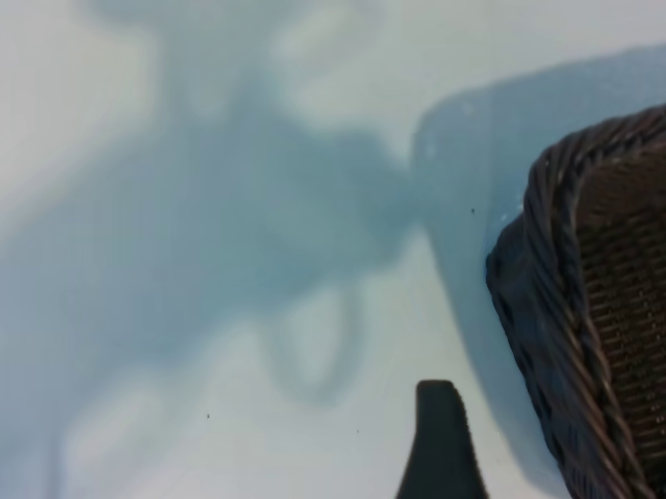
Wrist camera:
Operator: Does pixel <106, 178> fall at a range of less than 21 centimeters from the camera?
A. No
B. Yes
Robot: A. No
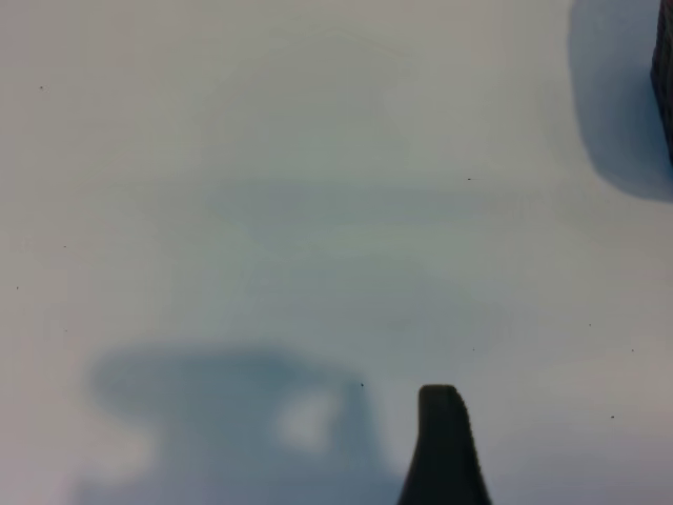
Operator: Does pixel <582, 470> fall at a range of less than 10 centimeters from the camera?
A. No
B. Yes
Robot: A. No
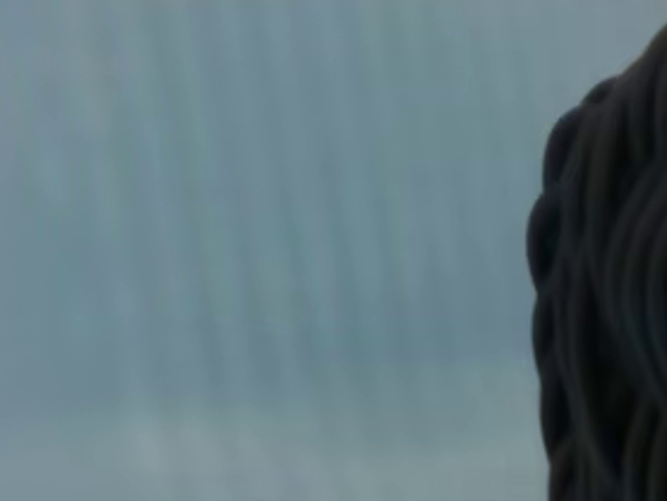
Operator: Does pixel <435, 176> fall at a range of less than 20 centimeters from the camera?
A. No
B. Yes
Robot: A. No
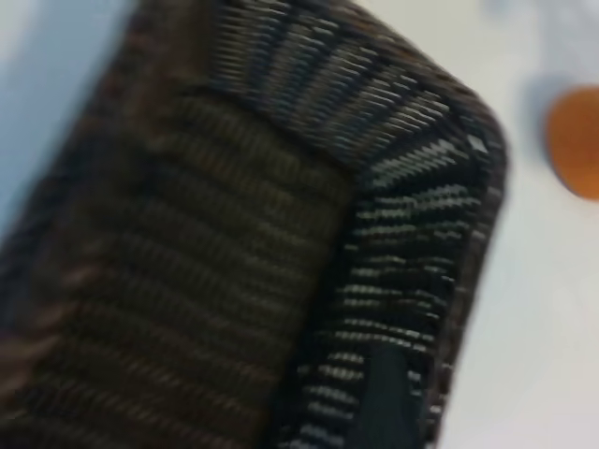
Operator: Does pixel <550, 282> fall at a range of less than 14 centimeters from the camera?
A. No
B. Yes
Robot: A. No
